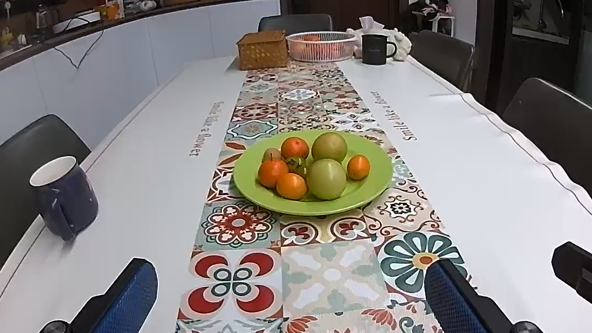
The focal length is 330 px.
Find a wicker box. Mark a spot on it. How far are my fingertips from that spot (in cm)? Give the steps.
Where the fingertips would meet: pixel (290, 254), depth ≈ 13.1 cm
Wicker box: pixel (260, 49), depth ≈ 101.2 cm
Ahead = object depth - fingertip depth = 101.2 - 13.1 = 88.1 cm
Right of the fingertips ≈ -9.8 cm
Down from the fingertips ≈ -42.7 cm
Straight-line distance = sqrt(ahead^2 + right^2 + down^2) = sqrt(88.1^2 + (-9.8)^2 + (-42.7)^2) = 98.4 cm
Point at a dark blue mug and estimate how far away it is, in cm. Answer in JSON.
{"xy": [66, 200], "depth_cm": 35.1}
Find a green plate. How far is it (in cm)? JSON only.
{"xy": [360, 192], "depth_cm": 39.6}
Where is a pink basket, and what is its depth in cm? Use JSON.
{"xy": [307, 47], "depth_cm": 106.4}
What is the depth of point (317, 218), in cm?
38.5
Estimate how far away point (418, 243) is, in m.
0.33
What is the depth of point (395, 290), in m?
0.28
